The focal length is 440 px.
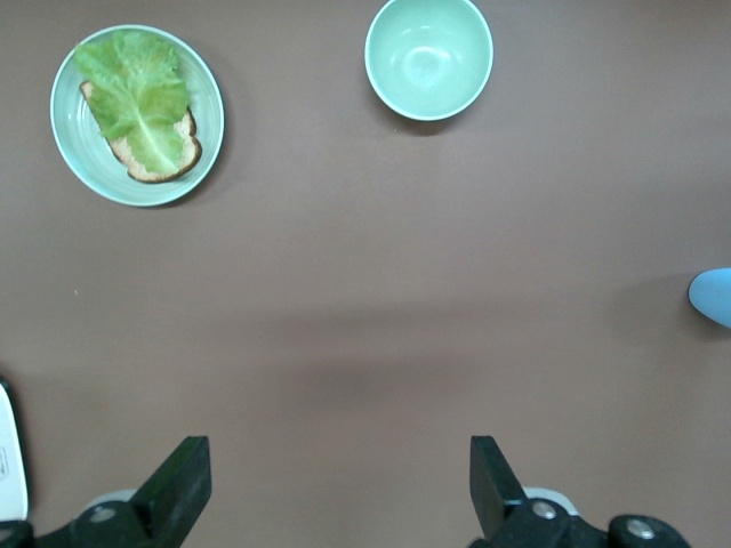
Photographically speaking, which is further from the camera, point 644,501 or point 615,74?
point 644,501

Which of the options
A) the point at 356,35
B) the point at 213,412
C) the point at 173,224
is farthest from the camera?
the point at 213,412

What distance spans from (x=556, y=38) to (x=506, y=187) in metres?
0.18

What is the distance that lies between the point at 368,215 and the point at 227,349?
24.9 centimetres

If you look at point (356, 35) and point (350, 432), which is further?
point (350, 432)

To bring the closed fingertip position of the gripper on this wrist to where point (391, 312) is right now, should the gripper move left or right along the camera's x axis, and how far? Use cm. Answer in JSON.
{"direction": "right", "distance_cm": 3.8}

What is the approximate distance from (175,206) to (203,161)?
0.223 feet

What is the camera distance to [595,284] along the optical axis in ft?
1.81

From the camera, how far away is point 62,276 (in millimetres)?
557

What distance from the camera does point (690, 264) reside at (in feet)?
1.79

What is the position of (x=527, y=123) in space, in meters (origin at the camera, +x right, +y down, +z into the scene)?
(0.188, -0.184, 0.523)

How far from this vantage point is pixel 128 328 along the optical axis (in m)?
0.57

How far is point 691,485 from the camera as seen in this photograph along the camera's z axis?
588 millimetres

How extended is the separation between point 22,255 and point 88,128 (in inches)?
7.28

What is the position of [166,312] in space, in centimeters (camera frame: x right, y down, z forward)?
(-25.9, 4.2, 56.2)

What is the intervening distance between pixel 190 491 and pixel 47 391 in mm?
585

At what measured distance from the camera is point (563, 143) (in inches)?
20.71

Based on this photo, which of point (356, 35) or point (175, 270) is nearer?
point (356, 35)

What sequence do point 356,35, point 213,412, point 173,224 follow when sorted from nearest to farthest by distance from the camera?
point 356,35
point 173,224
point 213,412

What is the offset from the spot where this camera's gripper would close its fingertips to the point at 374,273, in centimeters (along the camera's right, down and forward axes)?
(1.7, -6.9, 38.7)

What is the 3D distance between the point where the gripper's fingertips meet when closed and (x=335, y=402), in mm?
426

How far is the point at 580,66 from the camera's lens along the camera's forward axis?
0.51 metres

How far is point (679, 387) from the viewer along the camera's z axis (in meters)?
0.57

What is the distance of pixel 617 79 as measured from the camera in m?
0.52

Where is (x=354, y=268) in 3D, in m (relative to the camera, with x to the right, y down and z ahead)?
(-0.018, -0.013, 0.551)

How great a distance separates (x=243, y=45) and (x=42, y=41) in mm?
237

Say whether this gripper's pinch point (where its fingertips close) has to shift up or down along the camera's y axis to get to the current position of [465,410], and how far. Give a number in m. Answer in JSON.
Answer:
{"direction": "down", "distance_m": 0.109}
